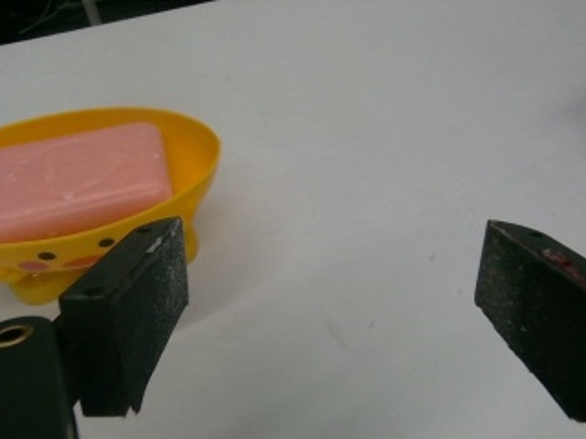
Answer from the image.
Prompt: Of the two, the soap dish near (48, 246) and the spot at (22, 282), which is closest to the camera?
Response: the soap dish near (48, 246)

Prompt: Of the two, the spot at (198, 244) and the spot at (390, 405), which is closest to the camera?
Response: the spot at (390, 405)

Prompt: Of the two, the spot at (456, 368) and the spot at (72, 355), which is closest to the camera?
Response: the spot at (72, 355)

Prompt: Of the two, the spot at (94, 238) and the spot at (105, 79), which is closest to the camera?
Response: the spot at (94, 238)

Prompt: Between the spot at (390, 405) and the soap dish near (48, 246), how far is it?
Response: 14.7 cm

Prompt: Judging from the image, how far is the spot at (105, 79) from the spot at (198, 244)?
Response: 17.2 cm

